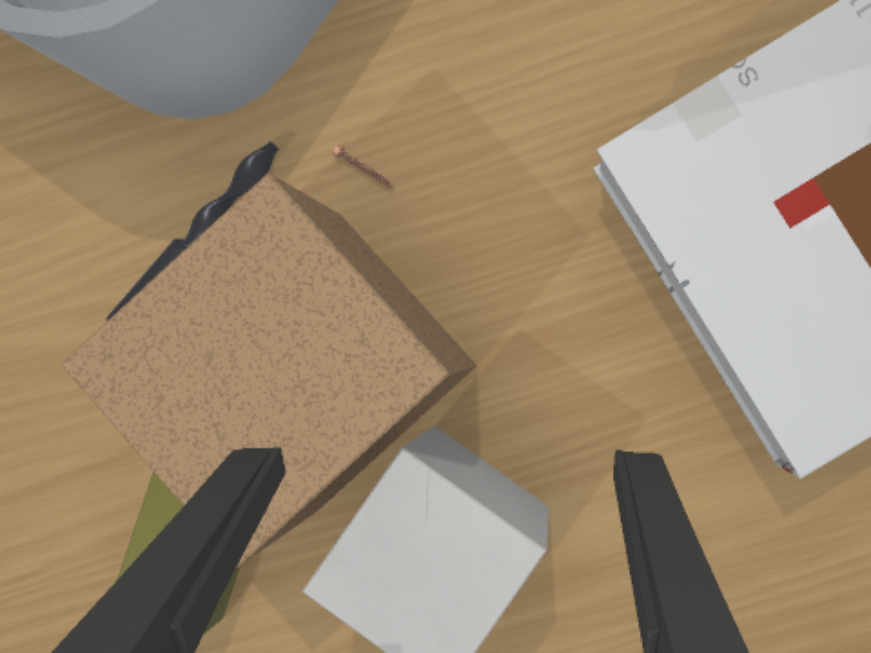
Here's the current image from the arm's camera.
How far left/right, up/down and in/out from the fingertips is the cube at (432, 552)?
1.6 centimeters to the left; 7.9 centimeters down; 5.7 centimeters forward
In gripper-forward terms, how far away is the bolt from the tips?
16.7 centimeters
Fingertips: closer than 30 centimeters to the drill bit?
yep
